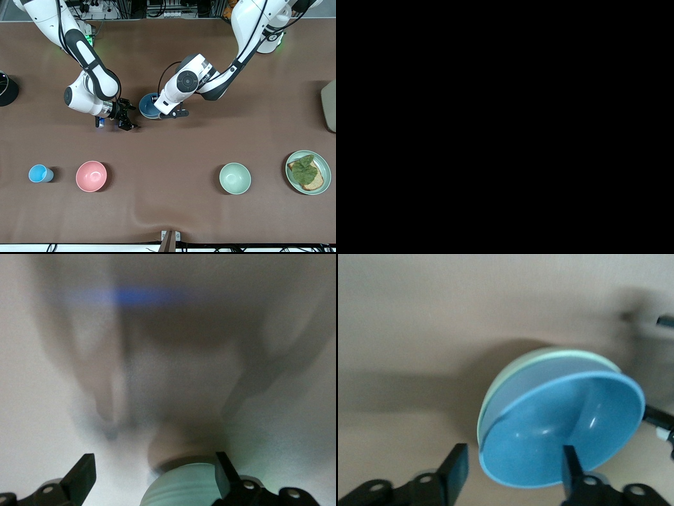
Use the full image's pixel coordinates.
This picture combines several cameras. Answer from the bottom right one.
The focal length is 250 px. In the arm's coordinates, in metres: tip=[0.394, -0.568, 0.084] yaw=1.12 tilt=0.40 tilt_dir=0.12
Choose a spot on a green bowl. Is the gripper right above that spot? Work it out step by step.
Green bowl: at (534, 356)
Spot straight below the gripper: (498, 398)
Error right in the image ≈ 0.026 m
Error up in the image ≈ 0.057 m
Image right, in the arm's axes = (cos(yaw), sin(yaw)) = (cos(1.12), sin(1.12)) = (0.436, 0.900)
Image up, in the arm's axes = (-sin(yaw), cos(yaw)) = (-0.900, 0.436)
Move = error right × image right + error up × image up = 0.026 × (0.436, 0.900) + 0.057 × (-0.900, 0.436) = (-0.040, 0.048) m
Goal = tip + move = (0.394, -0.568) + (-0.040, 0.048) = (0.354, -0.520) m
Distance to move = √((-0.040)² + 0.048²) = 0.062 m
Lined up (within 0.02 m)? 0.062 ≥ 0.02, so no
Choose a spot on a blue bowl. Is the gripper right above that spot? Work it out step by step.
Blue bowl: at (560, 426)
Spot straight below the gripper: (498, 398)
Error right in the image ≈ 0.059 m
Error up in the image ≈ -0.032 m
Image right, in the arm's axes = (cos(yaw), sin(yaw)) = (cos(1.12), sin(1.12)) = (0.436, 0.900)
Image up, in the arm's axes = (-sin(yaw), cos(yaw)) = (-0.900, 0.436)
Move = error right × image right + error up × image up = 0.059 × (0.436, 0.900) + (-0.032) × (-0.900, 0.436) = (0.055, 0.039) m
Goal = tip + move = (0.394, -0.568) + (0.055, 0.039) = (0.449, -0.529) m
Distance to move = √(0.055² + 0.039²) = 0.067 m
Lined up (within 0.02 m)? 0.067 ≥ 0.02, so no
